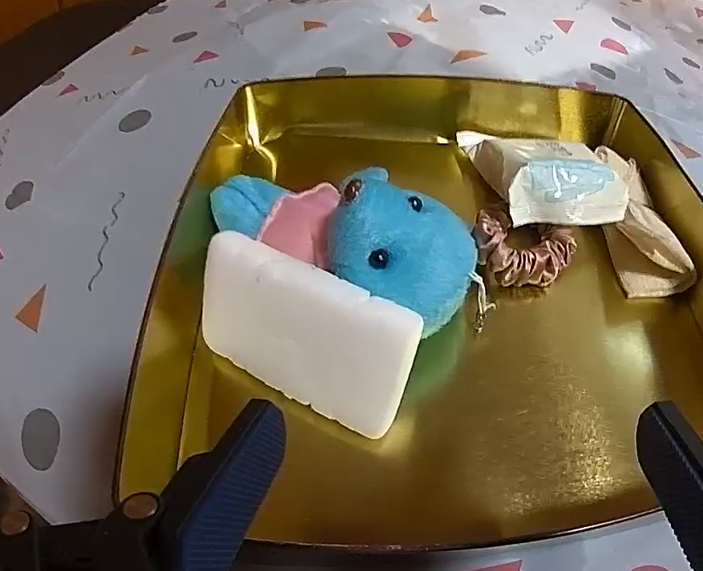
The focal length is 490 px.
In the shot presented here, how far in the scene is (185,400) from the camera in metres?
0.217

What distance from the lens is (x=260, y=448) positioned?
0.102 m

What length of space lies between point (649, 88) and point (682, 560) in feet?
1.504

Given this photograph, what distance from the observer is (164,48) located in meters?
0.477

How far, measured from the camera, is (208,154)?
0.845 feet

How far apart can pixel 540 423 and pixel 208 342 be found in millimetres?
155

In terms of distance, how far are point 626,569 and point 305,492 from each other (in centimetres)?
13.8

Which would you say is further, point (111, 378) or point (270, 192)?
point (270, 192)

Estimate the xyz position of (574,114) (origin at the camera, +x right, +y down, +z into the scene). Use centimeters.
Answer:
(15.6, -12.4, 31.2)

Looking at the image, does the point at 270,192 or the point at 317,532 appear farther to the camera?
the point at 270,192

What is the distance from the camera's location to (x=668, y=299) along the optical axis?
24.0 centimetres

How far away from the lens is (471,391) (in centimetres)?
21.6

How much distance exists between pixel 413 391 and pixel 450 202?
131 mm

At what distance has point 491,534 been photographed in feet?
0.569

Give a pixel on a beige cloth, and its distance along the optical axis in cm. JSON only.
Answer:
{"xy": [648, 244], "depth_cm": 23.1}

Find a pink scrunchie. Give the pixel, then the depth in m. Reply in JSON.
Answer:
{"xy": [528, 252], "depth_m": 0.235}

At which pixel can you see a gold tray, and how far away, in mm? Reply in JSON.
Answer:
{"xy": [544, 388], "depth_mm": 213}

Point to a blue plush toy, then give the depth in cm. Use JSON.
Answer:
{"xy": [400, 252], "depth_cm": 19.8}

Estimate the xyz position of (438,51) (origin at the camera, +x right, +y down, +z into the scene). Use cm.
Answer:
(7.5, -22.1, 42.2)

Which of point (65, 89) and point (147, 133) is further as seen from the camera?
point (65, 89)

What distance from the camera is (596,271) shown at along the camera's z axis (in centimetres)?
25.5

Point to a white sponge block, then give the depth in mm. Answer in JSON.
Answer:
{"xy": [312, 340], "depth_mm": 191}
